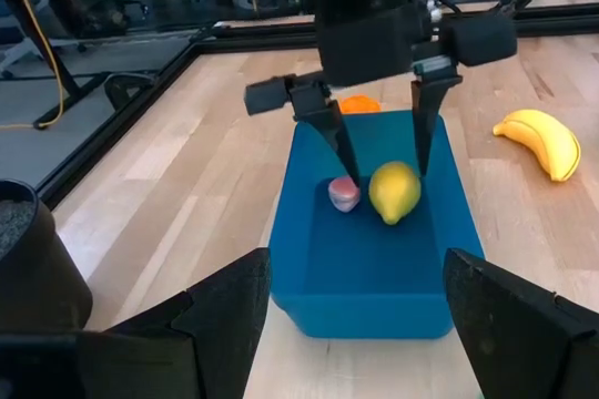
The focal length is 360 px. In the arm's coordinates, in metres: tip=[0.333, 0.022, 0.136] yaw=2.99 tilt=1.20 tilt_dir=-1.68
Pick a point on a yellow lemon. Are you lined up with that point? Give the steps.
Yellow lemon: pixel (394, 191)
Going straight down, the gripper lands: below the image
Error right in the image ≈ 0.033 m
Error up in the image ≈ 0.156 m
Image right, in the arm's axes = (cos(yaw), sin(yaw)) = (cos(2.99), sin(2.99)) = (-0.989, 0.151)
Image up, in the arm's axes = (-sin(yaw), cos(yaw)) = (-0.151, -0.989)
Move = error right × image right + error up × image up = 0.033 × (-0.989, 0.151) + 0.156 × (-0.151, -0.989) = (-0.056, -0.149) m
Target = tip + move = (0.333, 0.022) + (-0.056, -0.149) = (0.277, -0.127) m
Distance to move = √((-0.056)² + (-0.149)²) = 0.159 m
Lined up (within 0.02 m)? 0.159 ≥ 0.02, so no
